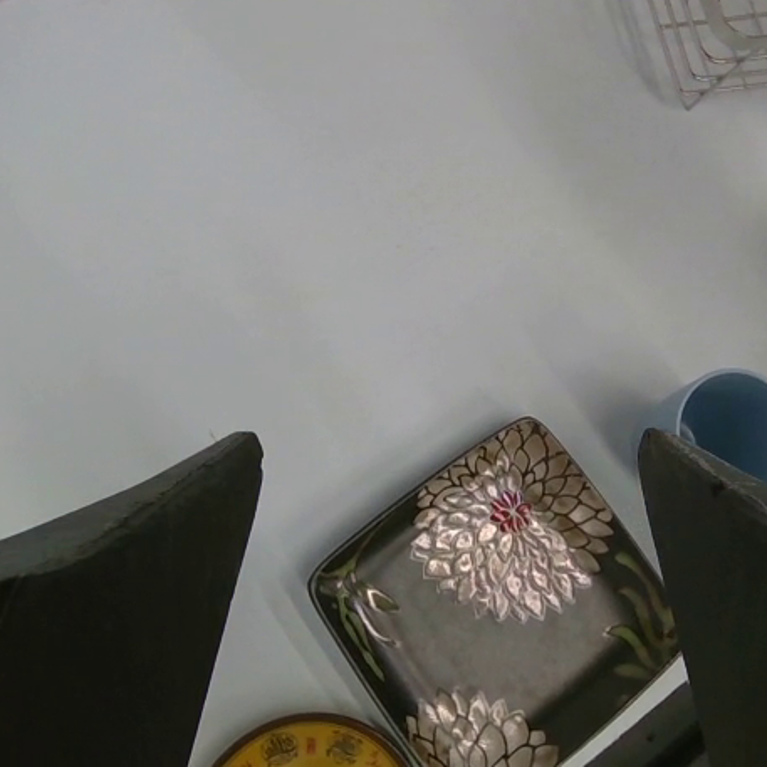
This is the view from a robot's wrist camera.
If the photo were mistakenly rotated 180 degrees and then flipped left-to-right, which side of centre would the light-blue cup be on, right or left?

right

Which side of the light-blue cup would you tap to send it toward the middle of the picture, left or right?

right

